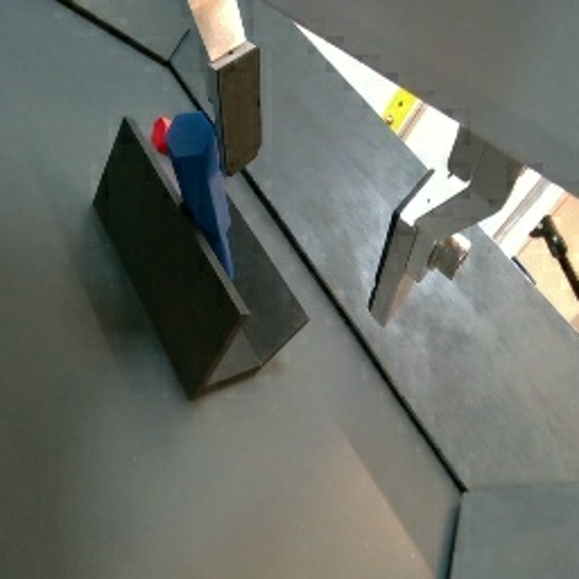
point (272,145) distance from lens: 18.2 inches
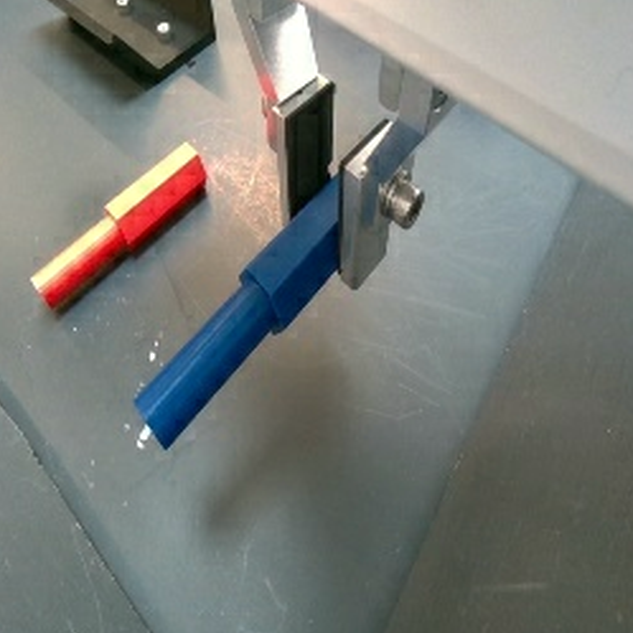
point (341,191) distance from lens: 5.1 inches
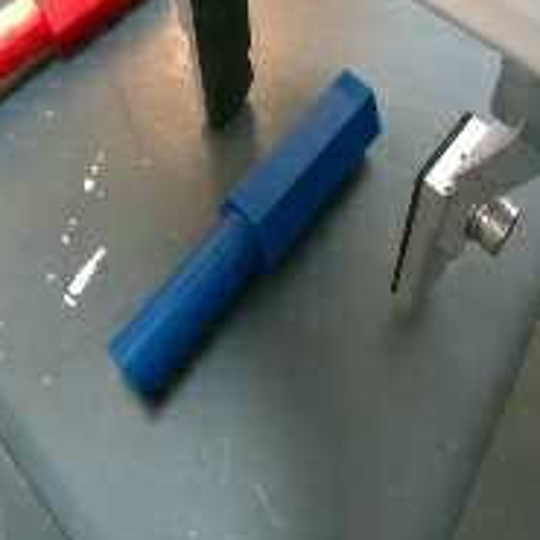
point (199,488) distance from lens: 4.7 inches
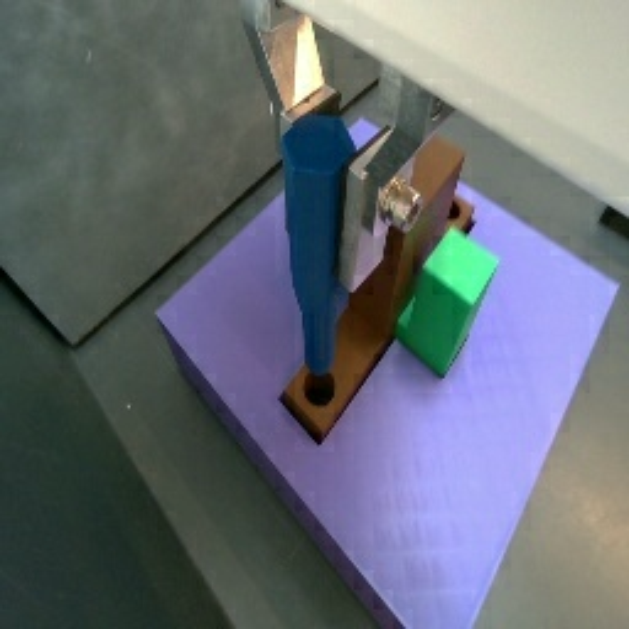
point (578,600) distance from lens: 9.0 inches
